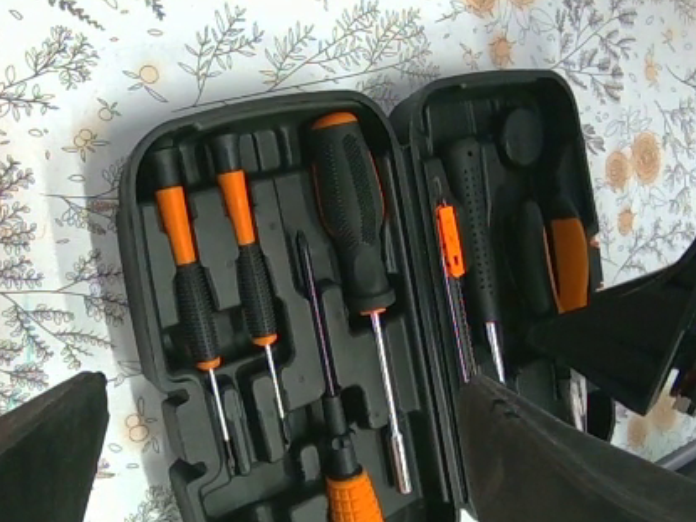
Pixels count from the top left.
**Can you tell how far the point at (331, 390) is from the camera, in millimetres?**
Roughly 312 millimetres.

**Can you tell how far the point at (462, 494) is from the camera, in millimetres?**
Roughly 358 millimetres.

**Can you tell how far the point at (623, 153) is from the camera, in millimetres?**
Roughly 503 millimetres.

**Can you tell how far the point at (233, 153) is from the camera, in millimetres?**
Roughly 279 millimetres.

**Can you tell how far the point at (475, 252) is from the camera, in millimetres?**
Roughly 379 millimetres.

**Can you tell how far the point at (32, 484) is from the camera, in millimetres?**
Roughly 102 millimetres.

